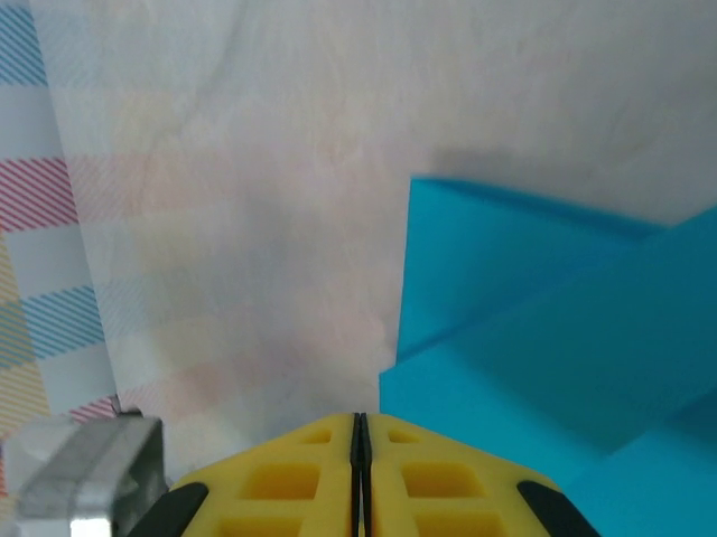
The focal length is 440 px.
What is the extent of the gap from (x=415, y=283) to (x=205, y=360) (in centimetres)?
20.8

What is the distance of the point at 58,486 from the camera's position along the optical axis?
0.113 metres

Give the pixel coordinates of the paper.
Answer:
[561, 323]

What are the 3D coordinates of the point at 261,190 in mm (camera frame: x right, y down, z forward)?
(-39, -34, 187)

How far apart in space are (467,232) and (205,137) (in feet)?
0.528

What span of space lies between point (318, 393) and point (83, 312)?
0.548 m

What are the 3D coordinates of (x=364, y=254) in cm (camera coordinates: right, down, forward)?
(0.4, -0.5, 14.6)

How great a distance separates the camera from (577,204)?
0.091m

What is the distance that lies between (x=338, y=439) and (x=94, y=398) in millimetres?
687

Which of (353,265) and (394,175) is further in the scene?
(353,265)

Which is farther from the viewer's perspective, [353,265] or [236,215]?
[236,215]

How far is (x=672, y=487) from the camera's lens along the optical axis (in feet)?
0.275

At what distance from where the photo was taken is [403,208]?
0.128 metres

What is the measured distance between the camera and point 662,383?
0.073 m

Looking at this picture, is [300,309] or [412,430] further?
[300,309]

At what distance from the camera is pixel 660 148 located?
0.078 meters

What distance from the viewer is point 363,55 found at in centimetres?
12.7

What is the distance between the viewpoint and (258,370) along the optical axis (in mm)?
230
